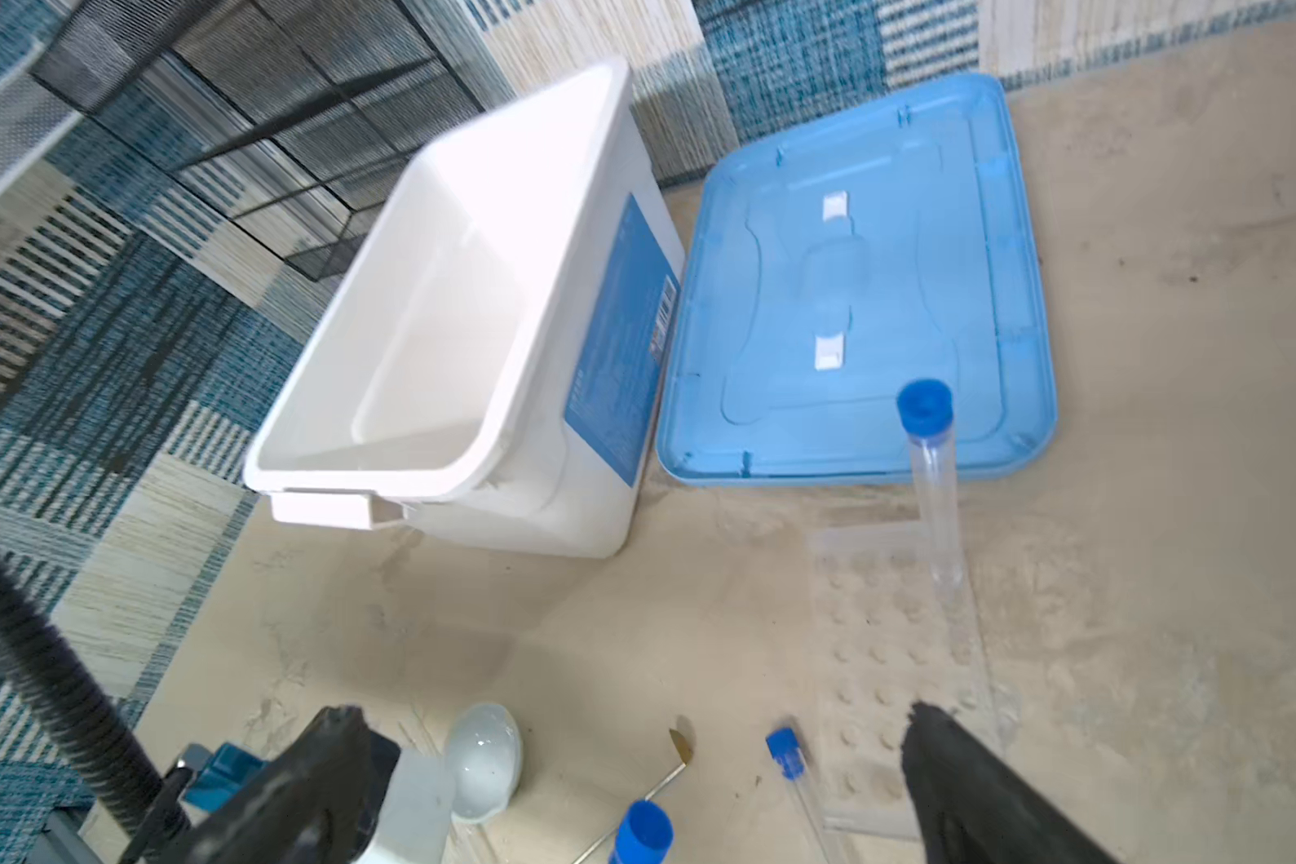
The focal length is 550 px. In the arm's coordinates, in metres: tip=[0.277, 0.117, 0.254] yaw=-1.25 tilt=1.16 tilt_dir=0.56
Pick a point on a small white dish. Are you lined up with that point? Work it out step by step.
Small white dish: at (484, 751)
Going straight down, the gripper lands at: (867, 817)
Gap right in the image ≈ -0.236 m
Gap up in the image ≈ 0.041 m
Image right, in the arm's axes = (cos(yaw), sin(yaw)) = (cos(-1.25), sin(-1.25)) = (0.315, -0.949)
Image up, in the arm's axes = (-sin(yaw), cos(yaw)) = (0.949, 0.315)
Move = gap right * image right + gap up * image up = -0.236 * (0.315, -0.949) + 0.041 * (0.949, 0.315) = (-0.035, 0.237) m
Target = tip + move = (0.277, 0.117) + (-0.035, 0.237) = (0.242, 0.354) m
Distance to move = sqrt((-0.035)^2 + 0.237^2) = 0.240 m
Lined up (within 0.02 m)? 0.240 >= 0.02, so no
